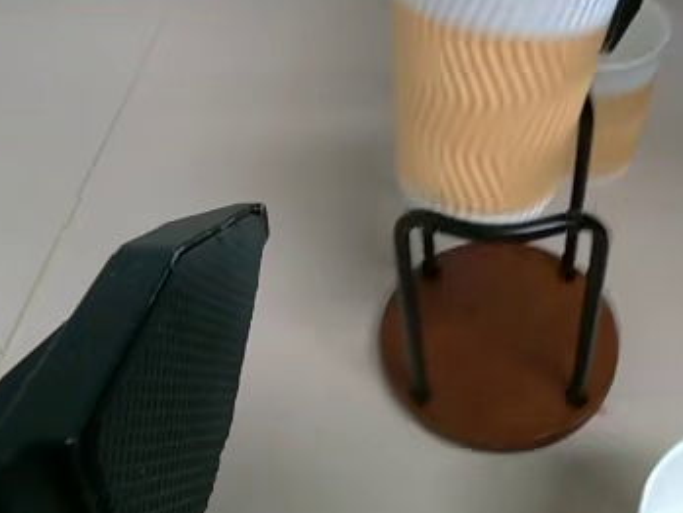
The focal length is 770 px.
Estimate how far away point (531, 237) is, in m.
0.24
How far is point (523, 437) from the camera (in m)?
0.30
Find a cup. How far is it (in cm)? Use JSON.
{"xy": [500, 28], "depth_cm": 21.9}
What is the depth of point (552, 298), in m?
0.35
